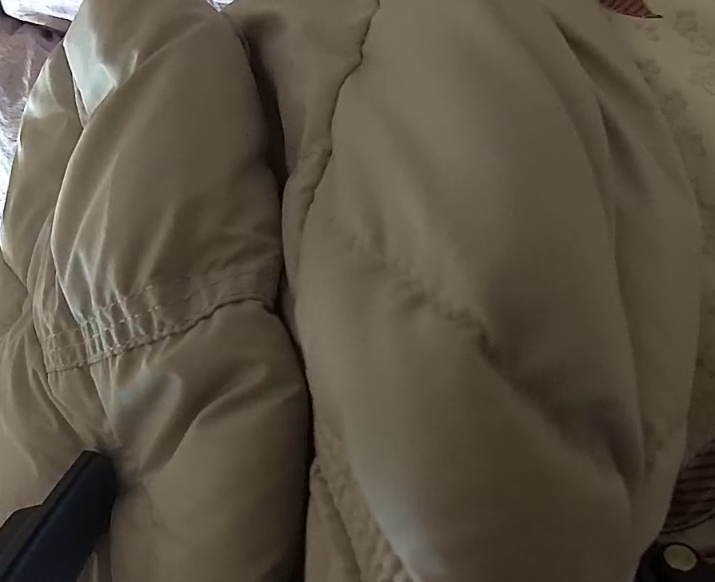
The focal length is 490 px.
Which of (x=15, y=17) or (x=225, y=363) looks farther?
(x=15, y=17)

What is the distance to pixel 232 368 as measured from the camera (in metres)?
0.082

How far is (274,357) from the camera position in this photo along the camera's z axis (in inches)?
3.27

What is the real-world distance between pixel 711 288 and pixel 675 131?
0.129 ft

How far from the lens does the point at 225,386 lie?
82 mm

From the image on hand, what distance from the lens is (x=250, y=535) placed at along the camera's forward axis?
0.249 ft

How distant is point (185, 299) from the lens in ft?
0.280

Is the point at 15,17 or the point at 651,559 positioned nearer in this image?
the point at 651,559

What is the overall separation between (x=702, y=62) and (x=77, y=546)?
0.183 metres

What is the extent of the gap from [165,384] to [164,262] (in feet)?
0.073

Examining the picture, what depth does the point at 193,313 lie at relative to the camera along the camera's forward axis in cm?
8.5

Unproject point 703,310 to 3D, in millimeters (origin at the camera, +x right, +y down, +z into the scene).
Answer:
(75, 3, 87)

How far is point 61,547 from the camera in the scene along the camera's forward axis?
0.075m

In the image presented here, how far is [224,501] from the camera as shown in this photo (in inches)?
3.01

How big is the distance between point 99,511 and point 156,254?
57 mm

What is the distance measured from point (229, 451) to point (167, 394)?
0.016 m

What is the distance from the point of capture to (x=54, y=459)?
3.84 inches

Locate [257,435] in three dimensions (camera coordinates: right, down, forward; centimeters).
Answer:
(-1.7, 2.4, 7.8)

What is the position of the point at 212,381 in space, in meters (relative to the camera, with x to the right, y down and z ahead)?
(-0.025, 0.016, 0.082)

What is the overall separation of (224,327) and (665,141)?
3.72 inches
